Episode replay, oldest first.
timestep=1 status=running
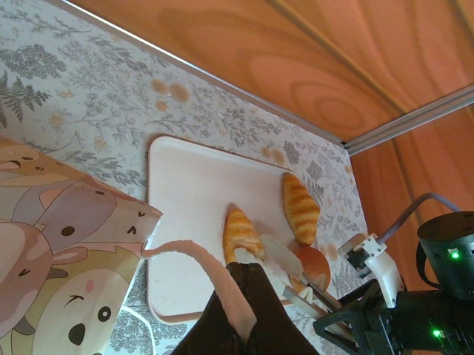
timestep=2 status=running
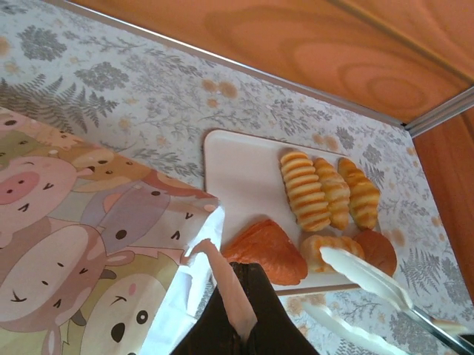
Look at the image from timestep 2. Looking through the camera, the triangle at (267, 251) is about 398 mm away.
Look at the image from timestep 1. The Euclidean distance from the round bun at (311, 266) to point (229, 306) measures 496 mm.
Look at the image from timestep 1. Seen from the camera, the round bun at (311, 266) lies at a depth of 523 mm.
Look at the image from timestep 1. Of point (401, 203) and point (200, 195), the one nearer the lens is point (200, 195).
